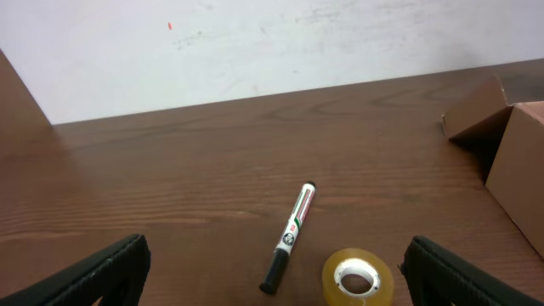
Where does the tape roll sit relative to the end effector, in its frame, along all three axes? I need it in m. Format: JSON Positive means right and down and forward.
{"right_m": 0.067, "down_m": 0.112, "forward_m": 0.097}

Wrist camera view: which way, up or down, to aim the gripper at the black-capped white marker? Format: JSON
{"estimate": "down"}

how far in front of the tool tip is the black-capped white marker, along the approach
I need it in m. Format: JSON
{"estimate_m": 0.120}

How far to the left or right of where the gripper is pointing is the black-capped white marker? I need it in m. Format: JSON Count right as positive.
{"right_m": 0.009}

